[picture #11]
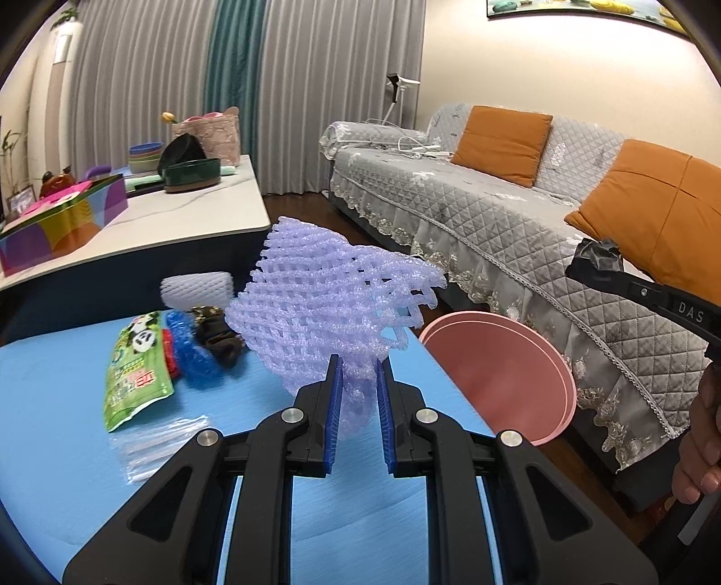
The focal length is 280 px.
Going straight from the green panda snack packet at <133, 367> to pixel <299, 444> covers 9.6 inches.
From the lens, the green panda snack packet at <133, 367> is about 7.7 inches away.
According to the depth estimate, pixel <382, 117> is 77.5 inches from the camera.
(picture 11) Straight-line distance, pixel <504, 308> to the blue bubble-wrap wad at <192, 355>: 24.9 inches.
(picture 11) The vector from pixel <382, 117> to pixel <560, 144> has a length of 60.0 inches.
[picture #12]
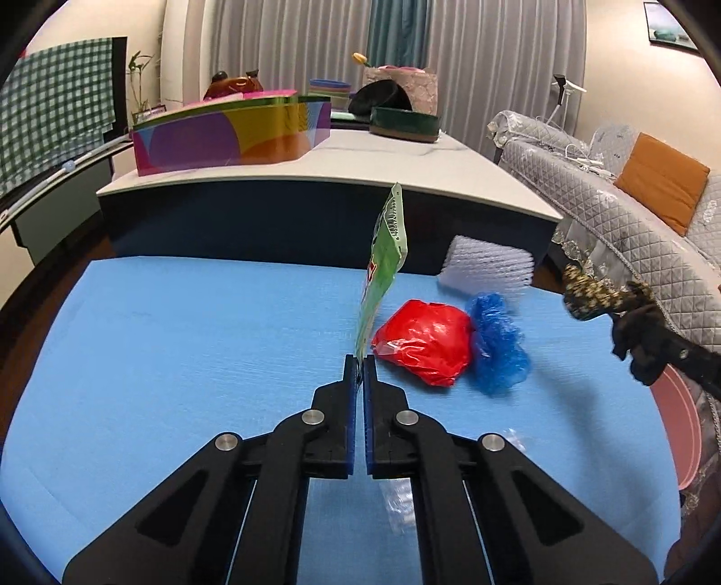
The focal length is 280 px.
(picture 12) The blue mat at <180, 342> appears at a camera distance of 7.9 inches.
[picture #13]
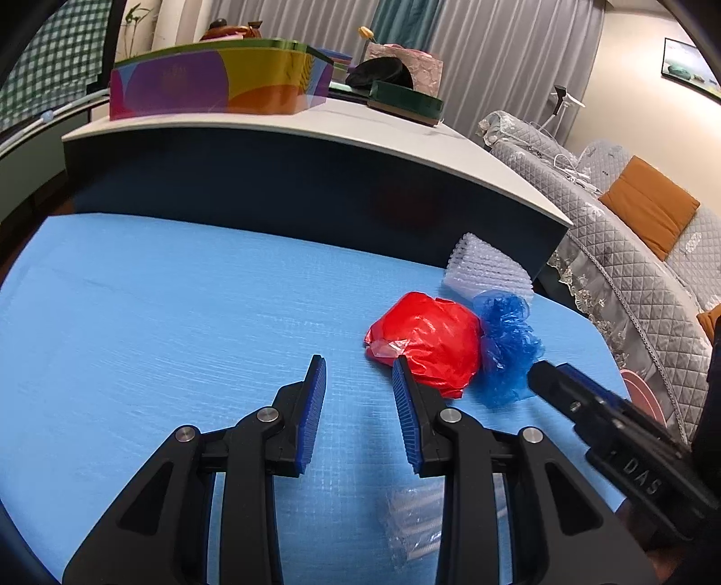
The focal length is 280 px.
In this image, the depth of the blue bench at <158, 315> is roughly 5.9 inches.
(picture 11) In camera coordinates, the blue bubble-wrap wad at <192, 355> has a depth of 8.3 inches.
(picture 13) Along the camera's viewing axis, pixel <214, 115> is 7.1 inches out.
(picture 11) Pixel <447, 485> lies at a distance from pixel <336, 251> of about 5.2 inches.
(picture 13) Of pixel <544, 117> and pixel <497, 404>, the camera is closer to pixel <497, 404>.
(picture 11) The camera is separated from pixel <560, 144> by 35.1 inches.
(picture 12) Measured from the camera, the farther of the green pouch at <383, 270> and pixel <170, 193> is pixel <170, 193>.
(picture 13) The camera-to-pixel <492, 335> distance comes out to 6.3 inches.
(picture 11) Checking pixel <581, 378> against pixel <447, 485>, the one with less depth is pixel <447, 485>.
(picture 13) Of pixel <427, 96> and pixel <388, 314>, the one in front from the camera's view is pixel <388, 314>.
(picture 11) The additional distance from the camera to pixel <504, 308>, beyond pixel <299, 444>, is 21.1 inches.
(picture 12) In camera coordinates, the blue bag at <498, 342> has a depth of 6.8 inches.
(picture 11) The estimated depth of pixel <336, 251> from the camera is 6.3 inches.
